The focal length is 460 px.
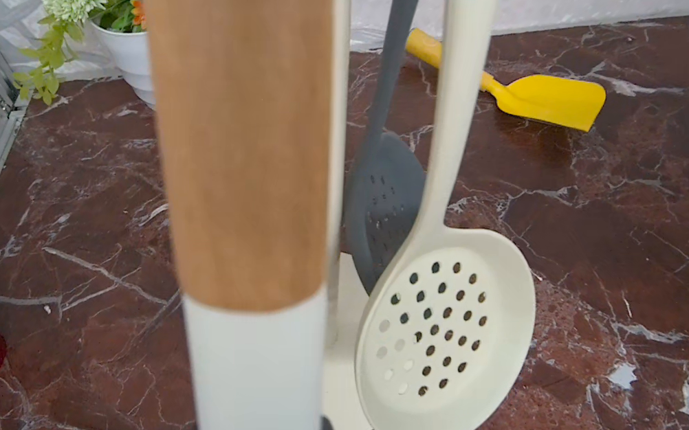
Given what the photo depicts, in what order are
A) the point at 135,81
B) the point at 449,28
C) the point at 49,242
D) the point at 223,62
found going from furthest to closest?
the point at 135,81, the point at 49,242, the point at 449,28, the point at 223,62

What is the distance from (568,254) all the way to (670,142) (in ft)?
0.55

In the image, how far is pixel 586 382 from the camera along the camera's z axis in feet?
1.20

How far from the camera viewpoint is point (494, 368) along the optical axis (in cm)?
27.9

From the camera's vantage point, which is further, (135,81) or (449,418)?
(135,81)

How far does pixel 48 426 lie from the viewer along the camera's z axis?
32.8cm

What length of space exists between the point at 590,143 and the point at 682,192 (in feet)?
0.26

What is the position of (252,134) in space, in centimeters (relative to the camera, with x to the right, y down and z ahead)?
(-0.8, -0.7, 3.9)

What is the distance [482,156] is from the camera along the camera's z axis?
0.48m

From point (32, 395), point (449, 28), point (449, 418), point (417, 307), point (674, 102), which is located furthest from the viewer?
point (674, 102)

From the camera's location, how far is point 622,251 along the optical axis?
42.3cm

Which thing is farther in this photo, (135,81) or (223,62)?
(135,81)

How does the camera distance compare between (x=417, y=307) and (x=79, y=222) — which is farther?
(x=79, y=222)

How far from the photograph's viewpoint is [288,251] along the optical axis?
0.04 meters

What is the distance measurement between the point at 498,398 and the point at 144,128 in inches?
16.32

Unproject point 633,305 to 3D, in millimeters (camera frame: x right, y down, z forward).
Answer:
(216, 63, 399)

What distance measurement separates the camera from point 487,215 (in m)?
0.44

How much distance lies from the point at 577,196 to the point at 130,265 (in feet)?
1.34

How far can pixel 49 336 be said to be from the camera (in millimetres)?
362

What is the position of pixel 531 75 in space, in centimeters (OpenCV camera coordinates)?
(19.9, -14.6, 53.6)

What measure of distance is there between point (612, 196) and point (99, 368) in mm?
460

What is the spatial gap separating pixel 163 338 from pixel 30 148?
28.1 cm

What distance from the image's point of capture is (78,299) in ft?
1.25
